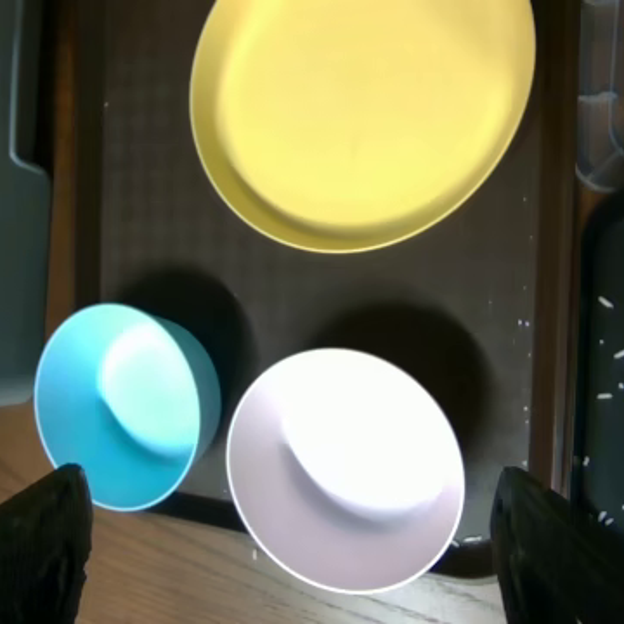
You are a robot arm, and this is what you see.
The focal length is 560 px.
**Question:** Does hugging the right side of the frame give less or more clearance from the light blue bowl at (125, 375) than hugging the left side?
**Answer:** more

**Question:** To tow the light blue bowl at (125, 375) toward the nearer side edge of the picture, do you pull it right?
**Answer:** no

